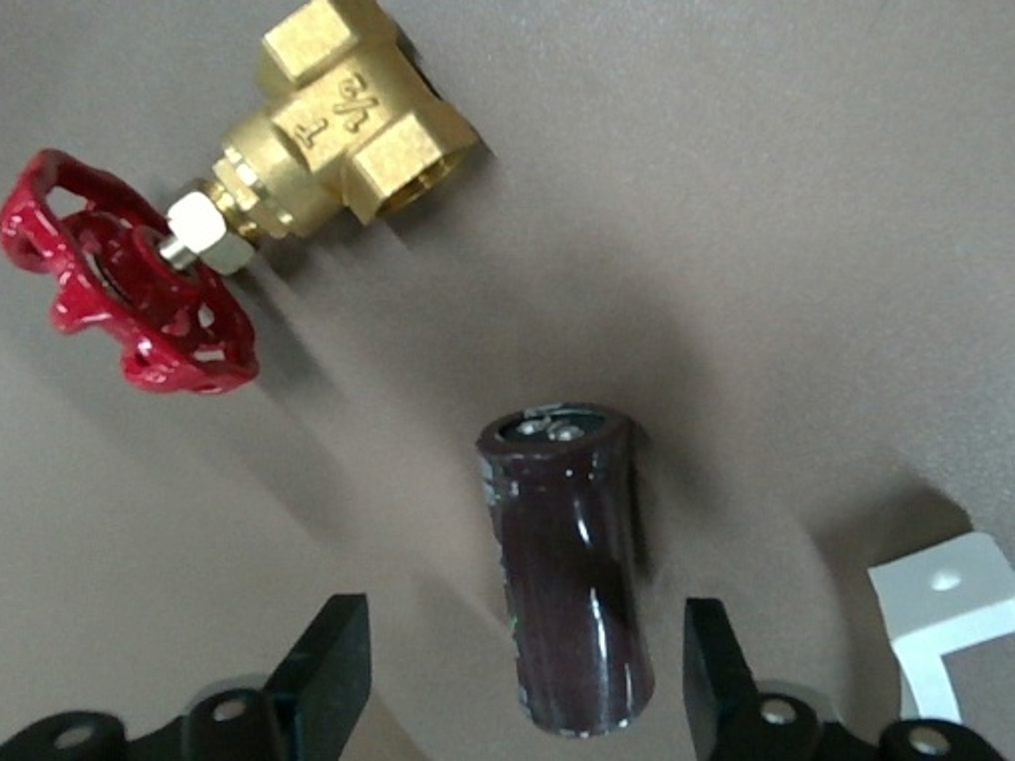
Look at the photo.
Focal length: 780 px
**Question:** To widen the gap between the electrolytic capacitor and the red handwheel by nudging only the red handwheel, which side of the red handwheel do you touch, left or right, in the camera's view?
A. right
B. left
**Answer:** A

**Question:** Of left or right, which half of the picture lacks the red handwheel?
A. right
B. left
**Answer:** A

**Question:** After mirroring the image left-to-right, which would appear higher, the red handwheel or the electrolytic capacitor?
A. the electrolytic capacitor
B. the red handwheel
**Answer:** B

**Question:** If the picture loses rows of pixels from its top, does the electrolytic capacitor outlast the red handwheel?
A. no
B. yes
**Answer:** B

